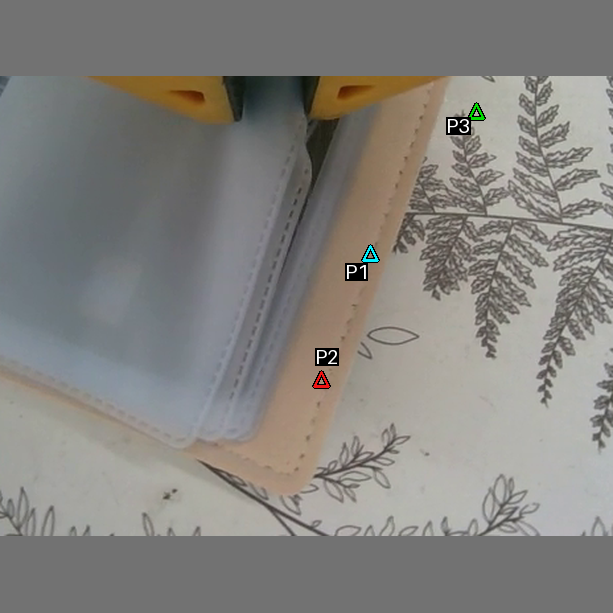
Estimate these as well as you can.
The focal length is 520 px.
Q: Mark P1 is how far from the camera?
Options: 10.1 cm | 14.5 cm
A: 10.1 cm
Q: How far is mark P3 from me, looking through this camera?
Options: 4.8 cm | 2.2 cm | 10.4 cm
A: 10.4 cm
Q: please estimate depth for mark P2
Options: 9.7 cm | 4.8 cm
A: 9.7 cm
